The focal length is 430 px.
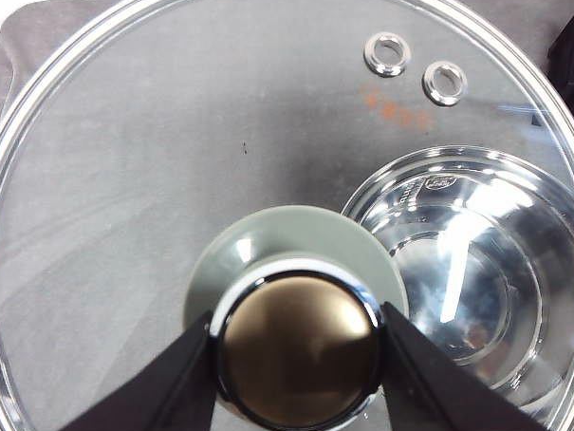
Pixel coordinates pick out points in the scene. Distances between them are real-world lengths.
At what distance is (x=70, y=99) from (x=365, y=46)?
0.423 meters

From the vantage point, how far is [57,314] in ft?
1.670

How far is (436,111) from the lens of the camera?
22.33 inches

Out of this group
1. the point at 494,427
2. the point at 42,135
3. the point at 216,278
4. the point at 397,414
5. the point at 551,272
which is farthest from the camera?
the point at 42,135

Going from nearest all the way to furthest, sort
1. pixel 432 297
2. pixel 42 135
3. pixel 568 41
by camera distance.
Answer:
pixel 432 297 < pixel 568 41 < pixel 42 135

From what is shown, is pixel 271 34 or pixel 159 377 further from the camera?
pixel 271 34

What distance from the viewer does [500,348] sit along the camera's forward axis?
421mm

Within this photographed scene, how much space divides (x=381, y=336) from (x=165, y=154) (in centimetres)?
51.8

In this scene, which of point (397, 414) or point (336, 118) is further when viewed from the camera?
point (336, 118)

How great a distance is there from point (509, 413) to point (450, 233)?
1.349 ft

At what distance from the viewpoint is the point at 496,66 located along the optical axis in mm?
161

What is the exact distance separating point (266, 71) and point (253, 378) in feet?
1.868

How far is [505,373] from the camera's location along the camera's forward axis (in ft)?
1.327

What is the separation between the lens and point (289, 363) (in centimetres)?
9.8

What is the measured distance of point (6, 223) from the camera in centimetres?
55.6

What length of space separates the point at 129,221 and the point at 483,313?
42.3cm

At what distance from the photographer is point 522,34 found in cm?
60.4

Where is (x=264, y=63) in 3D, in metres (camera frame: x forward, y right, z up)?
(0.619, -0.032, 0.218)

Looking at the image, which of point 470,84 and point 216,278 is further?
point 470,84

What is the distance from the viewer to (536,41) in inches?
23.53

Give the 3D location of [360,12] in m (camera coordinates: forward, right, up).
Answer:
(0.640, 0.109, 0.302)

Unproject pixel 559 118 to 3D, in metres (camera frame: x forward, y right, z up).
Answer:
(0.160, 0.103, 0.037)

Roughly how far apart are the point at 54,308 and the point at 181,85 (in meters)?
0.330
